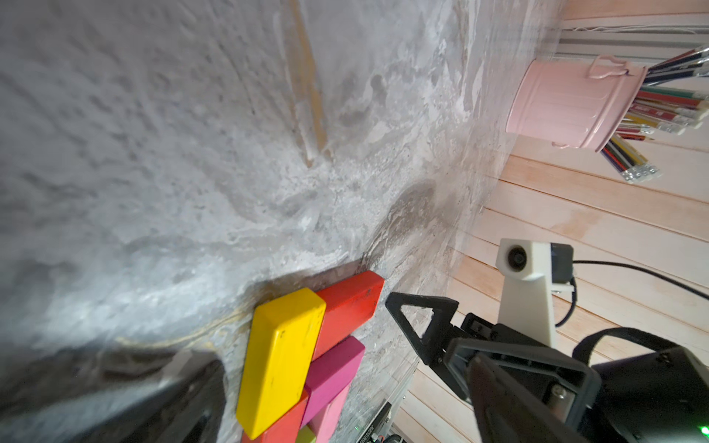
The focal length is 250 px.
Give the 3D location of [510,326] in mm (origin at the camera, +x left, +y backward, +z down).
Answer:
(-137, -208, 78)

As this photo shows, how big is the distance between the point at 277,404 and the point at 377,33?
0.493 ft

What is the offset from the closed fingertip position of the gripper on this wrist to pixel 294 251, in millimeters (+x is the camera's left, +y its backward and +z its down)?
(23, -8, -41)

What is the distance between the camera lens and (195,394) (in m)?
0.072

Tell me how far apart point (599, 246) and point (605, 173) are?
134mm

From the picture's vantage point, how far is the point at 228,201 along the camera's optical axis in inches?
2.86

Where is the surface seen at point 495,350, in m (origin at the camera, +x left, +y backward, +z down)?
(-0.087, -0.146, 0.068)

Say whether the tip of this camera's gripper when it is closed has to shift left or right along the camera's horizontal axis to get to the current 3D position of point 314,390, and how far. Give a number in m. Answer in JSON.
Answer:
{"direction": "left", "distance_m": 0.019}

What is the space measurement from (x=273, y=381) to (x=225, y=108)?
0.097 m

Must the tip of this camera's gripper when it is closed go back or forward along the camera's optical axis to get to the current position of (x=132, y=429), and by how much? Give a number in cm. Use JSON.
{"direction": "back", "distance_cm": 1.9}

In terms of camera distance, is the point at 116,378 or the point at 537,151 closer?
the point at 116,378

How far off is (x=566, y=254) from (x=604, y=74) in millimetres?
237

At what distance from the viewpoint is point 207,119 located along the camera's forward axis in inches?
2.38

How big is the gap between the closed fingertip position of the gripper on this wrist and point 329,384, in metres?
0.074

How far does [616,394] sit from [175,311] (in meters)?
0.298

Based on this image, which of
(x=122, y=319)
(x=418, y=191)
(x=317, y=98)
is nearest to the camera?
(x=122, y=319)

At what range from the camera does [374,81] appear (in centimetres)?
10.2

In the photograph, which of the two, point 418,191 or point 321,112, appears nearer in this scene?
point 321,112

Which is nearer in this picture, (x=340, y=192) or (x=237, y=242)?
(x=237, y=242)

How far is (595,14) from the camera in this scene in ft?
1.355

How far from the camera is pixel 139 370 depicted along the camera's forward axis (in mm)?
71

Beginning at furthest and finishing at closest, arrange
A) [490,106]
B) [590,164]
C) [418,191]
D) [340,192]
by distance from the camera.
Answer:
[590,164] > [490,106] > [418,191] > [340,192]

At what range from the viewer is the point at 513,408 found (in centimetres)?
7.2

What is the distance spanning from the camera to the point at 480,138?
27.5 cm

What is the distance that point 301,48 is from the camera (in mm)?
72

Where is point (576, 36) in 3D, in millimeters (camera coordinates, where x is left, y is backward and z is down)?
(-420, -455, -327)

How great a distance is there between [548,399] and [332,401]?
13.4 cm
